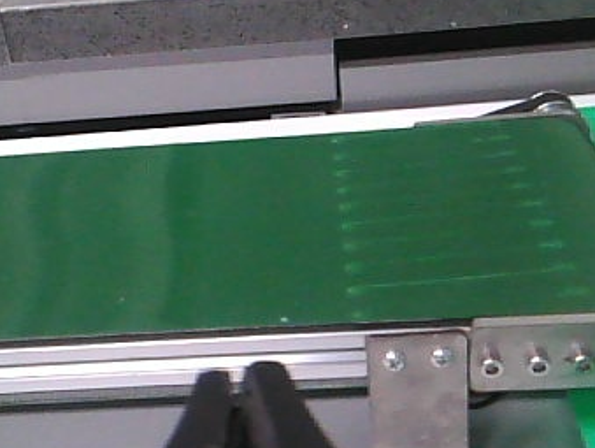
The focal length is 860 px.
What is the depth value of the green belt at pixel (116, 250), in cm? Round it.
34 cm

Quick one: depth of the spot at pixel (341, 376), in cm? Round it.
30 cm

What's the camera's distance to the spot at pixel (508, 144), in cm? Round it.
40 cm

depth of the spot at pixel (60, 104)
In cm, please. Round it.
61 cm

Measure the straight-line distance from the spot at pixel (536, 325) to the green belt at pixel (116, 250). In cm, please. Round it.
16 cm

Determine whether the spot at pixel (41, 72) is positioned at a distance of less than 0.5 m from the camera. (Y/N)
N

